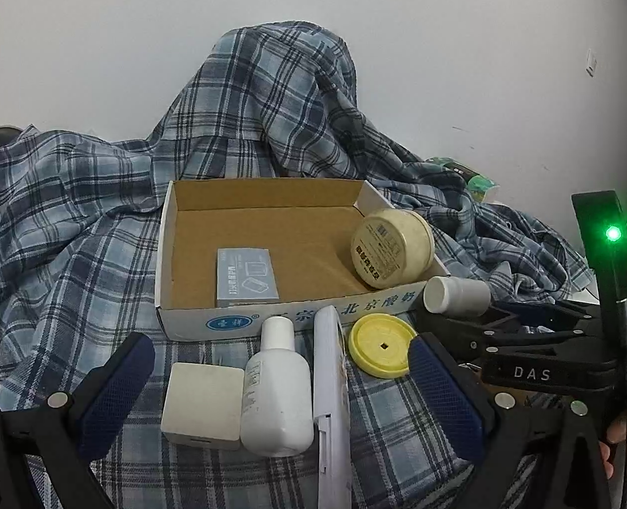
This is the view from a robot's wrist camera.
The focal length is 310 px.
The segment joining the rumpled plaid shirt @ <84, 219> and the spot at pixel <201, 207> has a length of 134 mm.
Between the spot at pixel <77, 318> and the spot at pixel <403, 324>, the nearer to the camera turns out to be the spot at pixel <77, 318>.
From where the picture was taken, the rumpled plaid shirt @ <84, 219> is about 253 mm away.
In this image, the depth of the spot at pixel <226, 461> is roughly 141 mm.
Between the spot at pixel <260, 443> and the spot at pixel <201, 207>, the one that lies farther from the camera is the spot at pixel <201, 207>.
